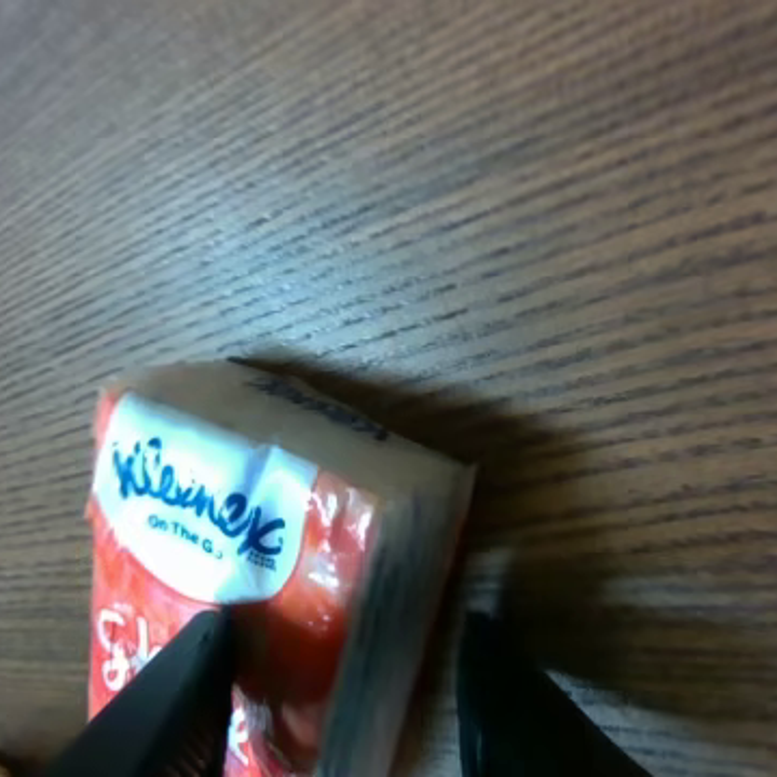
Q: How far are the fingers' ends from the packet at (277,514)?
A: About 2.1 cm straight-line.
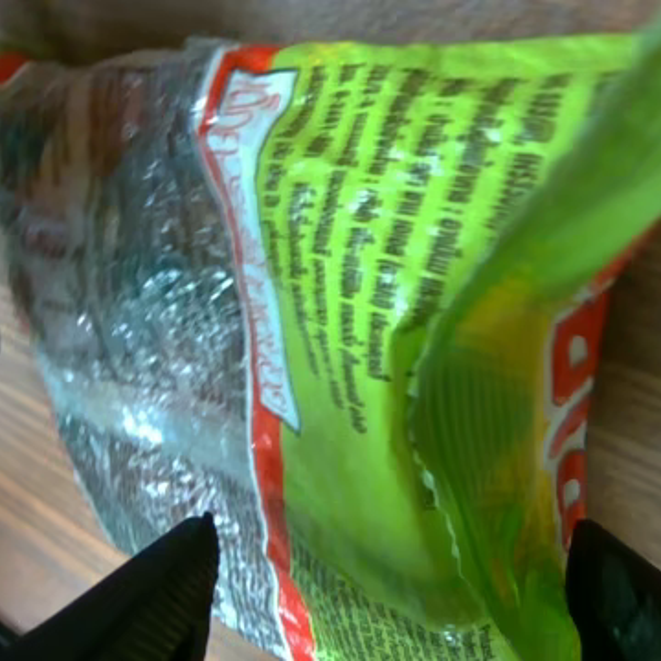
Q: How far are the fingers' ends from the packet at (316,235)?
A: About 5.2 cm straight-line.
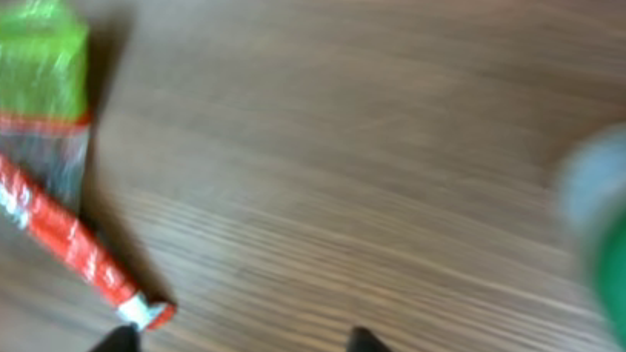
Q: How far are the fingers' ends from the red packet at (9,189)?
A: About 25.6 cm straight-line.
